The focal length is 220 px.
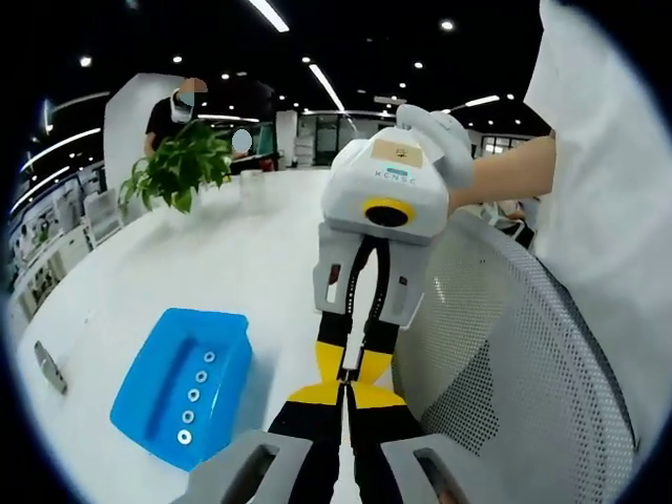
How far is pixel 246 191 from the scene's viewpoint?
582 millimetres

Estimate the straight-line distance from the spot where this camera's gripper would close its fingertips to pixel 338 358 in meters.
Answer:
0.033

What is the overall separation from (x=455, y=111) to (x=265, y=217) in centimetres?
517.9

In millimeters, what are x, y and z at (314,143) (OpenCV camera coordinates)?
(-832, -3146, 4626)

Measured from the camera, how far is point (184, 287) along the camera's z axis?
1.055 ft

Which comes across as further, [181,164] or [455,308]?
[181,164]

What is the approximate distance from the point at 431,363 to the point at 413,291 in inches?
4.70

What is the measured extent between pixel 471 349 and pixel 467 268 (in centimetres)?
9.3

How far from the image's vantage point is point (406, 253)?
152 mm

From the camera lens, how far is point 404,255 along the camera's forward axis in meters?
0.152

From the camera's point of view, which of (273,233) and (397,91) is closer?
(273,233)

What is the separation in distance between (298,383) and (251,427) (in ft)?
0.231

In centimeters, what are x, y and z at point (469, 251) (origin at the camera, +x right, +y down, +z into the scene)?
(14.1, -2.6, 23.1)

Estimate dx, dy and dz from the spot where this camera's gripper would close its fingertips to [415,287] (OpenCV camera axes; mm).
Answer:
(43, -49, 36)

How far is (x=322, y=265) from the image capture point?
6.05 inches

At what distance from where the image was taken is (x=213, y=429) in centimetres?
11.7

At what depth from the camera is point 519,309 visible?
0.153 metres

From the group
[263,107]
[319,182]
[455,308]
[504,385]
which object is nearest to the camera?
[504,385]

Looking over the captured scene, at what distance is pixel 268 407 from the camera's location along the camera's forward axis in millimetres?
178

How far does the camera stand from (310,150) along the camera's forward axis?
4726 mm

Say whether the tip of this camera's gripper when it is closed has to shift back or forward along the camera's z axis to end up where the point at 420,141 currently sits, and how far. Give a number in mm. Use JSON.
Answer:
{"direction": "back", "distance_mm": 20}

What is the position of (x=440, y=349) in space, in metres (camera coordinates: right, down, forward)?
(0.100, 0.082, 0.218)

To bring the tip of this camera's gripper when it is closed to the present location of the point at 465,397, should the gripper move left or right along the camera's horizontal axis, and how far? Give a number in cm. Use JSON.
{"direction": "right", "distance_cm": 10.3}

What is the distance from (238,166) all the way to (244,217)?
1182mm

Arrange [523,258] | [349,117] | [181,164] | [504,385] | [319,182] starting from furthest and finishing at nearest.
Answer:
[349,117]
[319,182]
[181,164]
[523,258]
[504,385]

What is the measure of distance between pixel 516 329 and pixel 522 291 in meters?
0.035
